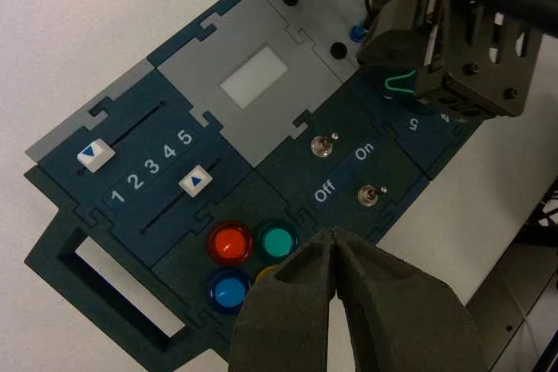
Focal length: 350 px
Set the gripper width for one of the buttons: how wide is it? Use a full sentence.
The real-world width of one of the buttons is close to 0.032 metres.

